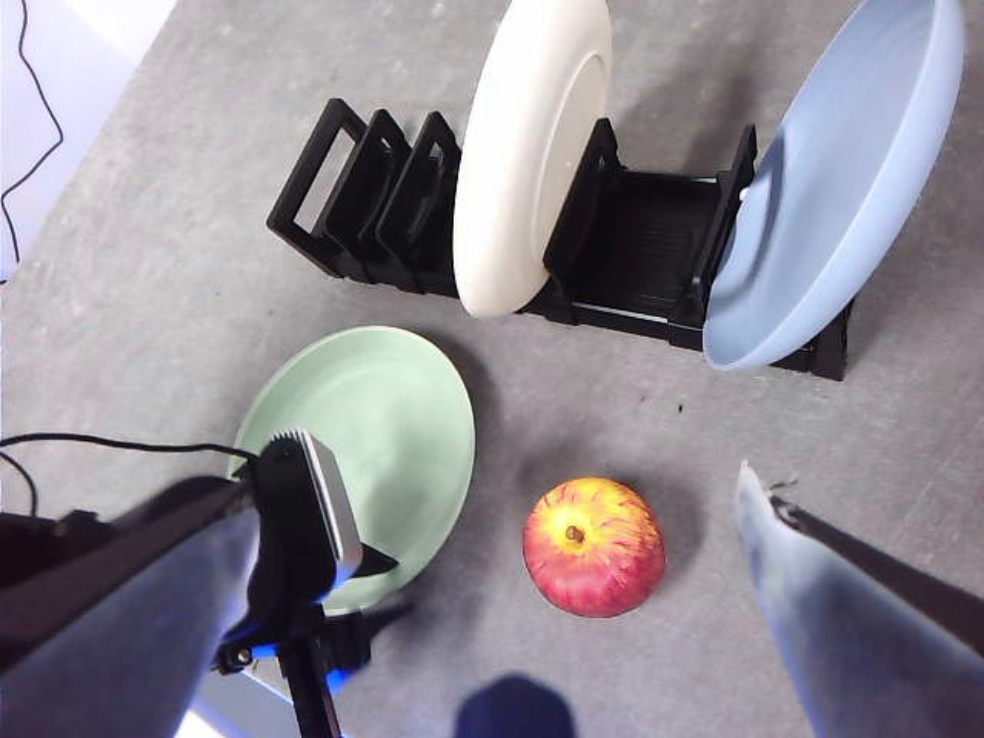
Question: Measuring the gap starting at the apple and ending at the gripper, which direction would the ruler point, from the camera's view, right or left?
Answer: left

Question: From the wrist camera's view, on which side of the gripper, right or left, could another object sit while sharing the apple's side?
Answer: right

